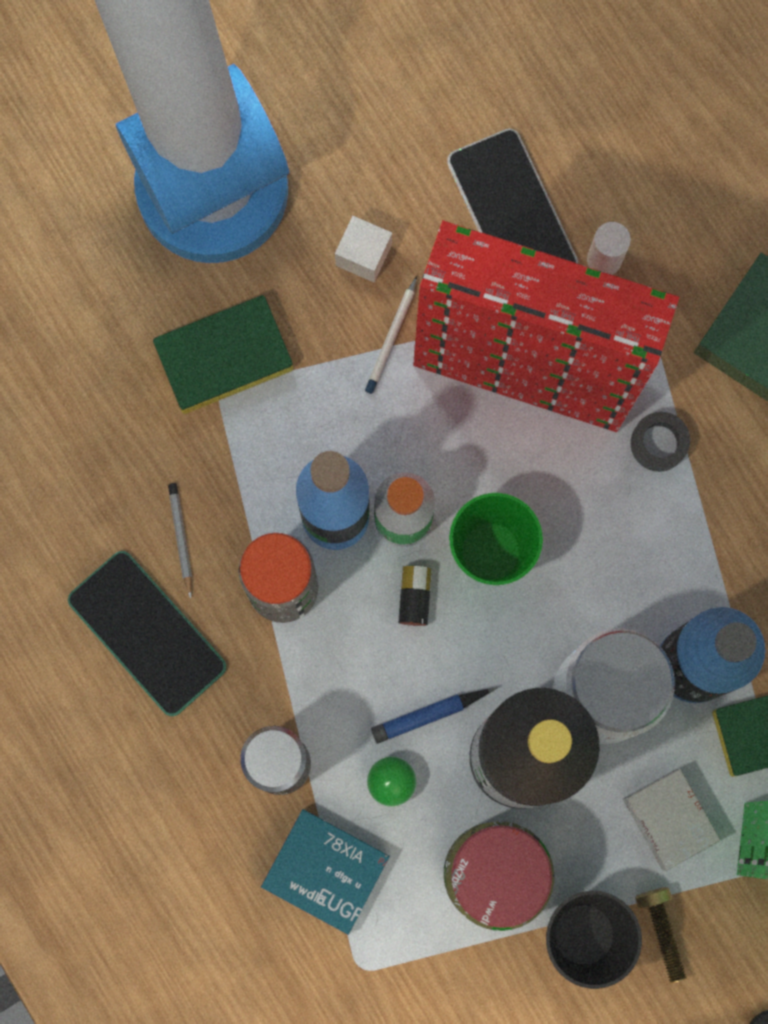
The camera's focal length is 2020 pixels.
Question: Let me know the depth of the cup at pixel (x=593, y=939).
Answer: 5.7 feet.

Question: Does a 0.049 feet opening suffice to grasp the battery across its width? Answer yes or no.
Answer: No.

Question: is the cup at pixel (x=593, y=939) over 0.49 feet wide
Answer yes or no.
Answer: No.

